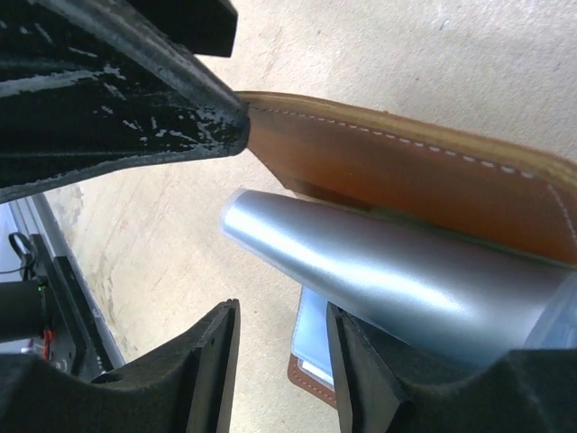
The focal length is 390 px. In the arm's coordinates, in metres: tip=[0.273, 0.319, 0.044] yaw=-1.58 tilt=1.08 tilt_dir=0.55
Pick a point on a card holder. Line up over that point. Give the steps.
Card holder: at (365, 160)
Where the gripper would land: (336, 283)
Error right in the image ≈ 0.057 m
Error up in the image ≈ 0.039 m
Image right, in the arm's axes = (cos(yaw), sin(yaw)) = (cos(-1.58), sin(-1.58)) = (-0.009, -1.000)
Image up, in the arm's axes = (-sin(yaw), cos(yaw)) = (1.000, -0.009)
Move = error right × image right + error up × image up = 0.057 × (-0.009, -1.000) + 0.039 × (1.000, -0.009) = (0.038, -0.057) m
Target = tip + move = (0.273, 0.319) + (0.038, -0.057) = (0.311, 0.262) m
Distance to move = √(0.038² + (-0.057)²) = 0.069 m
Lined up before moving (within 0.02 m)? 0.069 ≥ 0.02, so no
